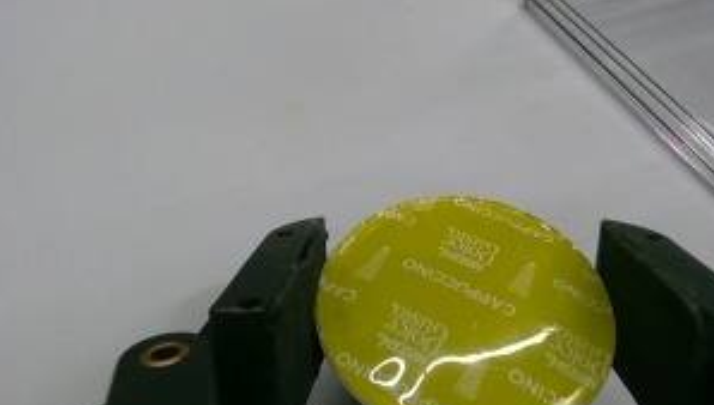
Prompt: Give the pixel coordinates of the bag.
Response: This photo doesn't show any bag.

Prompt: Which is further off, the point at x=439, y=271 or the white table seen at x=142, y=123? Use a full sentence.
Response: Seen from the camera, of the point at x=439, y=271 and the white table seen at x=142, y=123 the further one is the white table seen at x=142, y=123.

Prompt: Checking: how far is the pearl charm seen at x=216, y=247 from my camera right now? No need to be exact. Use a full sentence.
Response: I'd need a view that shows the pearl charm, and this one doesn't.

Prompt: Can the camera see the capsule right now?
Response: Yes.

